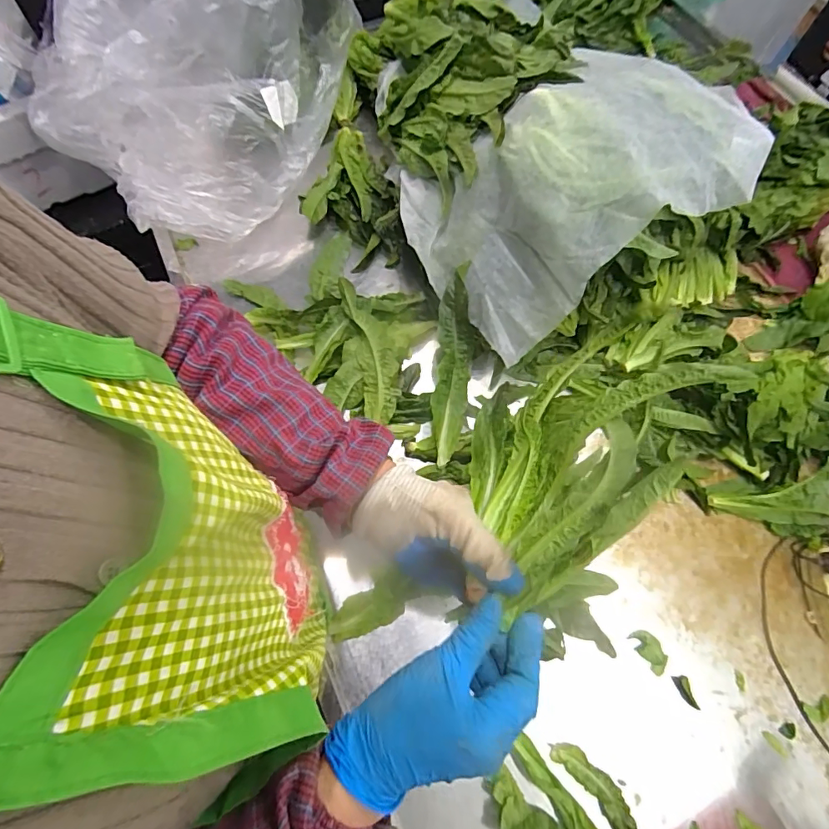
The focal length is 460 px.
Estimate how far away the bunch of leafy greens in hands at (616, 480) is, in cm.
34.1
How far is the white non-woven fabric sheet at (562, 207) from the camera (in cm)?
54.9
